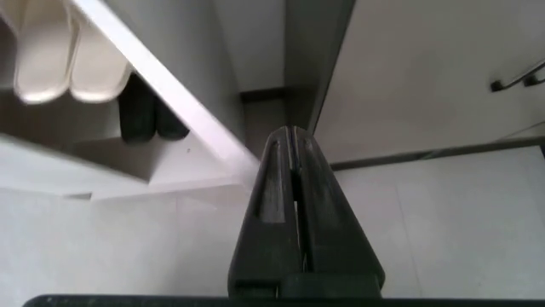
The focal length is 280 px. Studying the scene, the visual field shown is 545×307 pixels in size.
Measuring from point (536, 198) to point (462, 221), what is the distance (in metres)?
0.274

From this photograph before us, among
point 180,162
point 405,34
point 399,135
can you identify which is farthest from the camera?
point 180,162

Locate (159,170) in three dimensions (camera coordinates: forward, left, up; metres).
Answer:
(0.859, 0.344, -0.056)

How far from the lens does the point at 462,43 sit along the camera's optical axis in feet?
0.996

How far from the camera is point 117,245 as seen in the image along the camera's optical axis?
37.91 inches

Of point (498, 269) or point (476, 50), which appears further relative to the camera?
point (498, 269)

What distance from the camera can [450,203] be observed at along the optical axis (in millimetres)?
964

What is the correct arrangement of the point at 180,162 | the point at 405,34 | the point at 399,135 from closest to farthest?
1. the point at 405,34
2. the point at 399,135
3. the point at 180,162

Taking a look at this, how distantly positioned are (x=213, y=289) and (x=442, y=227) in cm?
81.3

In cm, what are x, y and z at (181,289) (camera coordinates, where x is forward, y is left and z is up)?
(92.5, 29.7, -46.2)

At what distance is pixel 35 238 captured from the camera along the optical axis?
0.987 m

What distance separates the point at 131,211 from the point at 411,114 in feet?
3.054

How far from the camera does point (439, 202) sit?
96.6cm

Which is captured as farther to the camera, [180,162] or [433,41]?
[180,162]

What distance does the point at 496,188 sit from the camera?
966 millimetres

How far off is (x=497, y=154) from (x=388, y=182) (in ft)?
1.335

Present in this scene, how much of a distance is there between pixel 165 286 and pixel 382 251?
747mm

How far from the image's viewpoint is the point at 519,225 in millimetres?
949

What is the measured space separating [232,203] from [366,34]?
804mm

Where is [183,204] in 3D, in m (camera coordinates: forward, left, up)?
(0.976, 0.306, -0.184)

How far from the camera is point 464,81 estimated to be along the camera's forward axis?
0.399 metres

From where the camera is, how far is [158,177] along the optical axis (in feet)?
2.800

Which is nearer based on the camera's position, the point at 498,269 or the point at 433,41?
the point at 433,41
